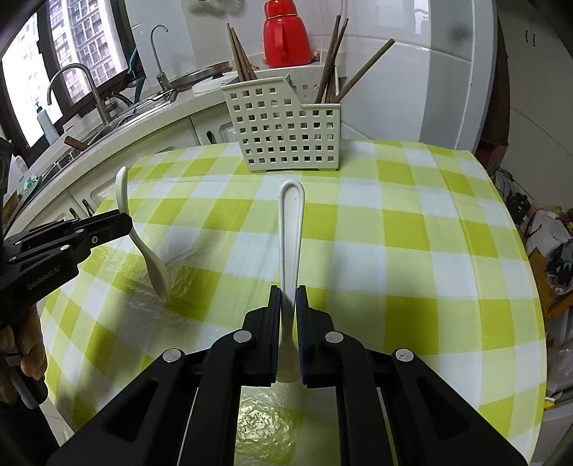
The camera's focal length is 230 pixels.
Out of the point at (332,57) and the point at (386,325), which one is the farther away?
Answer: The point at (332,57)
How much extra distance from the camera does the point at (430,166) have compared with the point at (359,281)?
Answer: 10.2 cm
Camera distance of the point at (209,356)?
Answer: 6.4 cm
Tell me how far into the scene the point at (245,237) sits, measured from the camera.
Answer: 26.2 cm
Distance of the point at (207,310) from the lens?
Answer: 20.7 cm
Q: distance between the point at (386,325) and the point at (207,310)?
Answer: 17.2 cm
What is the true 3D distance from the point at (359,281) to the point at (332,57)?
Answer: 29.2 cm
